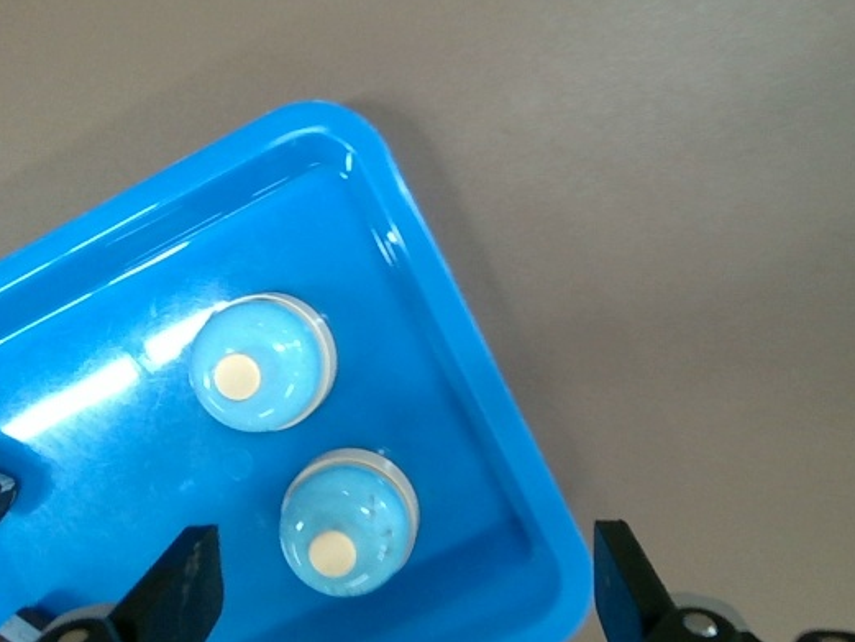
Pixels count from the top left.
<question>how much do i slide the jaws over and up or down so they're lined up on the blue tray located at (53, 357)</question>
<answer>Move 18.4 centimeters to the left and 1.5 centimeters up to align with the blue tray located at (53, 357).</answer>
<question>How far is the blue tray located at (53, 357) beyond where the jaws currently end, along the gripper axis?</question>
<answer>It's 15.3 centimeters.</answer>
